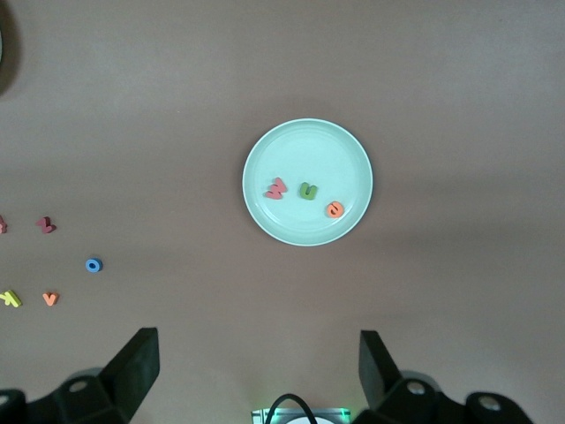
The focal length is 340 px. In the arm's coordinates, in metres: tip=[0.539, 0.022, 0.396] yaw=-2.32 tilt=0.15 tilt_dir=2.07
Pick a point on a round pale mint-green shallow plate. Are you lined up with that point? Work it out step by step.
Round pale mint-green shallow plate: pixel (314, 152)
Where the gripper would land: (286, 187)
Error right in the picture: about 0.042 m
Error up in the picture: about 0.056 m
Picture right, in the arm's axes = (cos(yaw), sin(yaw)) = (cos(-2.32), sin(-2.32)) = (-0.681, -0.732)
Picture up, in the arm's axes = (-sin(yaw), cos(yaw)) = (0.732, -0.681)
Move = error right * picture right + error up * picture up = 0.042 * (-0.681, -0.732) + 0.056 * (0.732, -0.681) = (0.012, -0.069) m
Goal = tip + move = (0.539, 0.022) + (0.012, -0.069) = (0.551, -0.047) m
Distance to move = sqrt(0.012^2 + (-0.069)^2) = 0.070 m
Lined up (within 0.02 m)? 0.070 >= 0.02, so no
